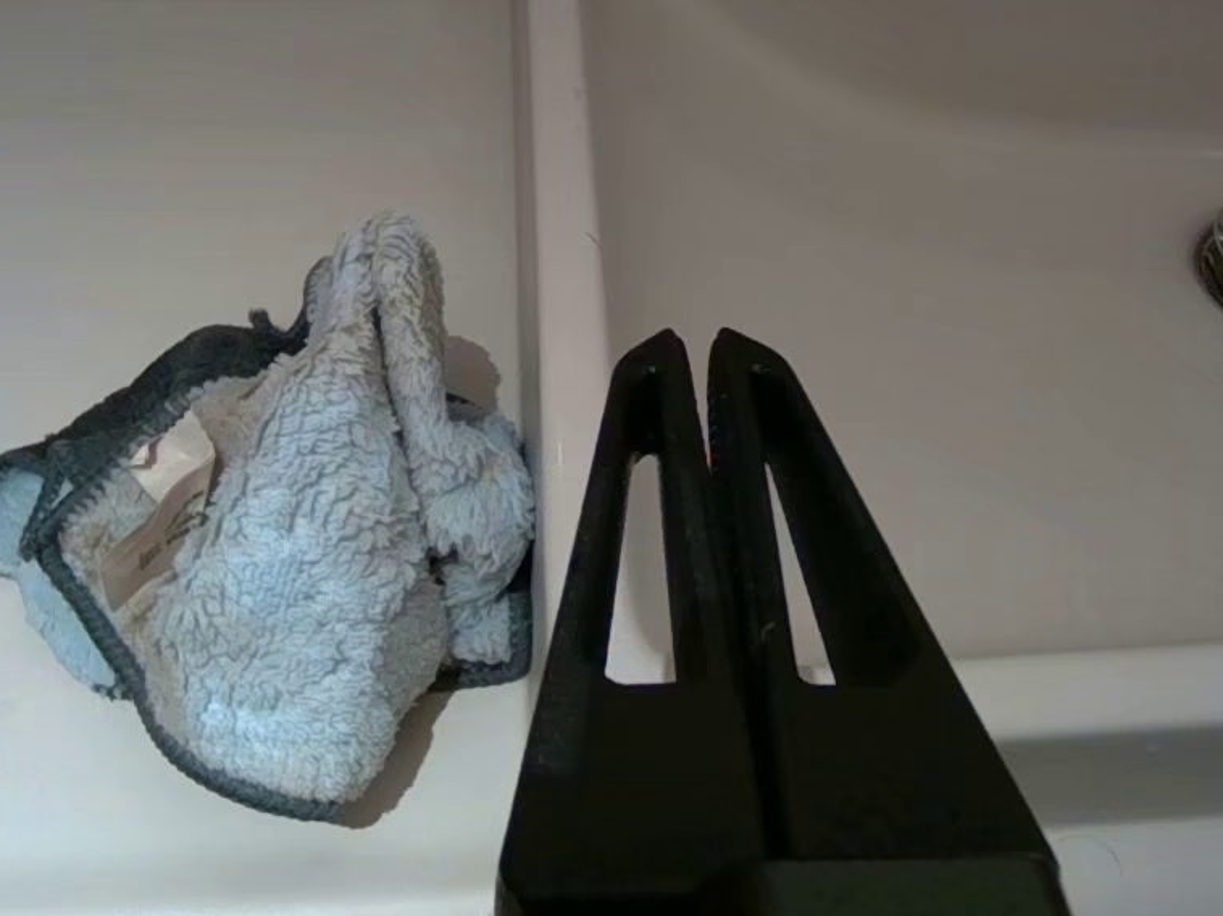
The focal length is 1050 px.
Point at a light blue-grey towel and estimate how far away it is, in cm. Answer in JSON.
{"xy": [263, 552], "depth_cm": 19.8}
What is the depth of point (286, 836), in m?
0.228
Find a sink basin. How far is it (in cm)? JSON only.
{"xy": [1022, 350], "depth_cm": 36.5}
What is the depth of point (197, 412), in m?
0.224
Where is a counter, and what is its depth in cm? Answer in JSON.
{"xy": [105, 110], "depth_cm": 37.0}
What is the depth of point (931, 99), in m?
0.450
